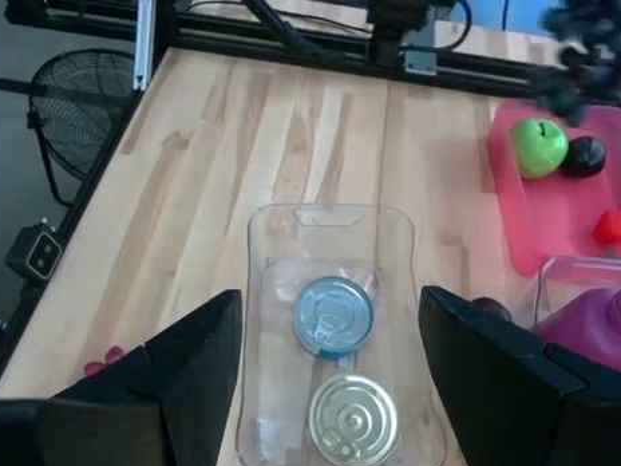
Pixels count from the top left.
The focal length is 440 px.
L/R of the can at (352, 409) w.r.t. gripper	Right
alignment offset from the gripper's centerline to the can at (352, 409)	2 in right / 9 in down
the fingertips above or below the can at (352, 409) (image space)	Above
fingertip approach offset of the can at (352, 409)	9 in
